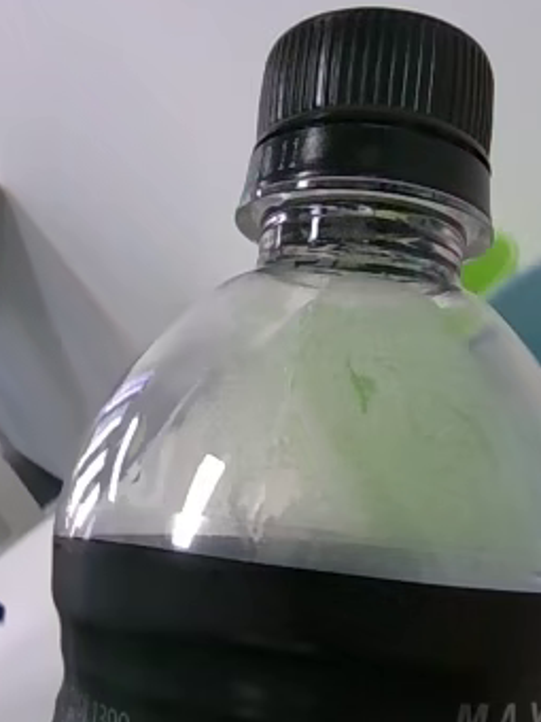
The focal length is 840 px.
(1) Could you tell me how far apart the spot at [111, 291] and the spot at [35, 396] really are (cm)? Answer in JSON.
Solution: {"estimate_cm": 85.3}
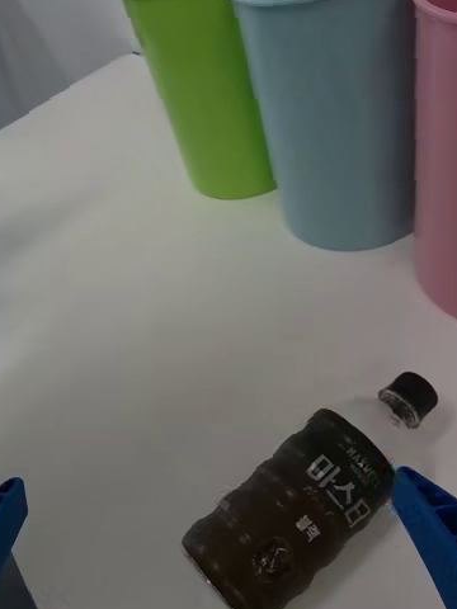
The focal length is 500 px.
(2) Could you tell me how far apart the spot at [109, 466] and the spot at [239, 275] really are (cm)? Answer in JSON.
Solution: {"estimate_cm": 22.3}
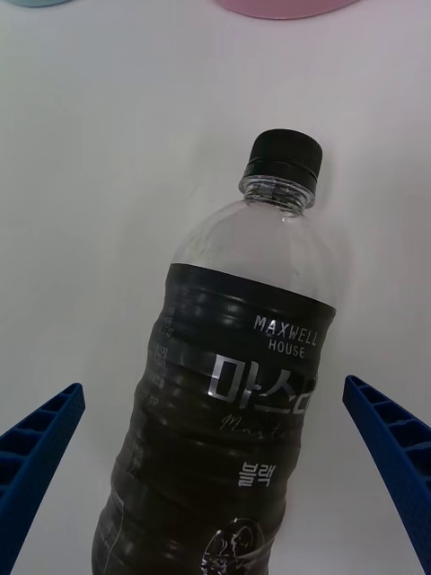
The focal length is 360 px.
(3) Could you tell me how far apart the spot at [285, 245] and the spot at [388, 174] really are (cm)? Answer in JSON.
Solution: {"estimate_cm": 8.3}
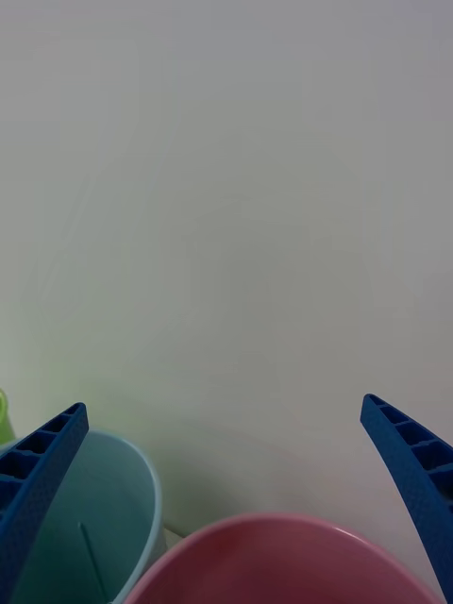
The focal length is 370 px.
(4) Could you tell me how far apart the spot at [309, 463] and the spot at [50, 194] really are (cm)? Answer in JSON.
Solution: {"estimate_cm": 37.1}
